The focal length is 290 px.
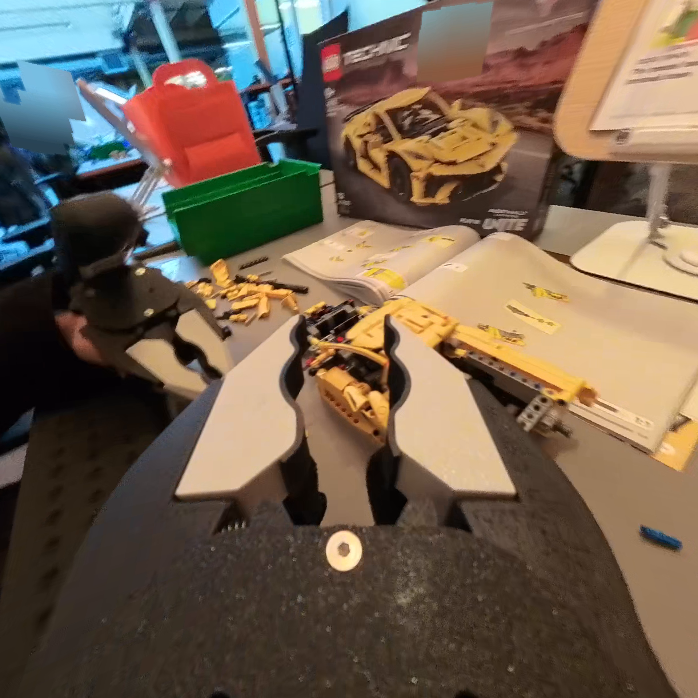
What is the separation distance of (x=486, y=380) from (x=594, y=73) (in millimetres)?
316

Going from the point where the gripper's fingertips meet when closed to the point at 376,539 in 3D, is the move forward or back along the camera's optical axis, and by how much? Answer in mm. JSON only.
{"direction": "back", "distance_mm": 101}

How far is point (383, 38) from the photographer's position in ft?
1.320

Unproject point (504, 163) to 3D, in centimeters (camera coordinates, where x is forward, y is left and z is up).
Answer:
(38.1, -20.3, 24.2)

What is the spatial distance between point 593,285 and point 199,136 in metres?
1.075

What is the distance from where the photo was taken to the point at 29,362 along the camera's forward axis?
0.267m

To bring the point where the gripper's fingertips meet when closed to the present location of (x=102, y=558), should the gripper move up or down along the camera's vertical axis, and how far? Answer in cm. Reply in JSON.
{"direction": "down", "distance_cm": 5.2}

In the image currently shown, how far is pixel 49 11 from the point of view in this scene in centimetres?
390.4

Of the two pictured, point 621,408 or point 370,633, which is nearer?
point 370,633

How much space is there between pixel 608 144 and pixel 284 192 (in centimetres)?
46.5

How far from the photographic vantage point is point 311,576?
47 mm

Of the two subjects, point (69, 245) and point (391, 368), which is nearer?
point (391, 368)

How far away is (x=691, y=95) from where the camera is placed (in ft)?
0.760

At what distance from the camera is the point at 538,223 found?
1.350 ft

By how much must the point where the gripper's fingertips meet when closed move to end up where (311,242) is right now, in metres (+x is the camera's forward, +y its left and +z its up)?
(0.402, 0.070, 0.187)

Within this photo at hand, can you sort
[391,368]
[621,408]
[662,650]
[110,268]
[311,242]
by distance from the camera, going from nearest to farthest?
1. [391,368]
2. [662,650]
3. [621,408]
4. [110,268]
5. [311,242]

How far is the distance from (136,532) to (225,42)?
7.279 metres

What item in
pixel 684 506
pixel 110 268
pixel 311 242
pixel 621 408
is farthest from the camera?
pixel 311 242

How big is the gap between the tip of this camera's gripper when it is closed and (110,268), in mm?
223

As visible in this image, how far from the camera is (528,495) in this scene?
0.202 feet

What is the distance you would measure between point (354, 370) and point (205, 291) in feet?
1.093

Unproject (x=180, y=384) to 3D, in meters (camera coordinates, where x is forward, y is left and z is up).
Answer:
(0.238, 0.136, -0.029)

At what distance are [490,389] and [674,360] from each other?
159 mm

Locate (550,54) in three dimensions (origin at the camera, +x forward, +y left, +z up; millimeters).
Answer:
(305, -209, 306)

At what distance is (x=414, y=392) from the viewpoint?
0.291 feet

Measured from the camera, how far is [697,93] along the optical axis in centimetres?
22.9

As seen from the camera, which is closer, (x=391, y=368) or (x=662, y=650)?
(x=391, y=368)
